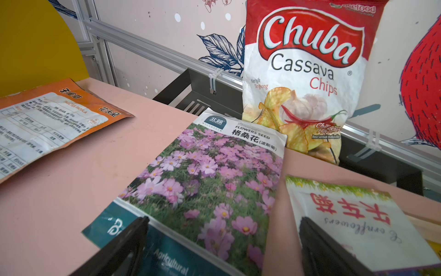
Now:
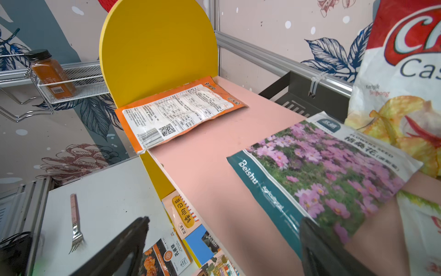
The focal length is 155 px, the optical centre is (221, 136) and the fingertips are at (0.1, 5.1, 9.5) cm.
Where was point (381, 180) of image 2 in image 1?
[268, 166]
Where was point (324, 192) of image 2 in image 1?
[228, 213]
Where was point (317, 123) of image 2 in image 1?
[205, 123]
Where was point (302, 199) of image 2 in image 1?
[208, 240]
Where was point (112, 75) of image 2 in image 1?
out of view
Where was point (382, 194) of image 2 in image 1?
[273, 181]
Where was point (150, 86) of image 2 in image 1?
out of view
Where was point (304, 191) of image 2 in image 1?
[208, 224]
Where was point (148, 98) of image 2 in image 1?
out of view
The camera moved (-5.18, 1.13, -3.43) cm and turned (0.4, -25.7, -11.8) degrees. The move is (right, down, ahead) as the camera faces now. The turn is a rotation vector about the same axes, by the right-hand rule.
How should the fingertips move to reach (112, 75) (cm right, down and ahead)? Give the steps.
In image 1: out of view, so can't triangulate
Depth by eye ≈ 20.6 cm
Right of the camera ≈ -14.5 cm
Down from the camera ≈ -7.5 cm
From the fingertips = (right, down, depth) - fingertips = (-14.5, -7.5, 20.6) - (0.1, 5.1, 9.5) = (-14.6, -12.6, 11.1) cm
Between the fingers? no
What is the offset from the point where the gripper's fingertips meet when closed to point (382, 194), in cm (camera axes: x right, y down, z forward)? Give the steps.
In image 1: (273, 181)
Lens distortion: small
With the camera's turn undone = (273, 181) rotated by (-0.4, 25.7, 11.8) degrees = (356, 217)
Disparity in x = 356 - 382 = -26 px
Pixels from centre = 356 - 221 = 135 px
Depth = (focal length * move right - pixels from centre * move ahead) / disparity = (155 * (-5.18) - 135 * (-3.43)) / (-26) = (-802.9 - (-463.05)) / (-26) = -339.85 / (-26) = 13.1 cm
Right of the camera ≈ 13.7 cm
Down from the camera ≈ 4.6 cm
From the fingertips = (right, down, depth) - fingertips = (13.7, 4.6, 13.1) - (0.1, 5.1, 9.5) = (13.6, -0.5, 3.6) cm
Between the fingers? no
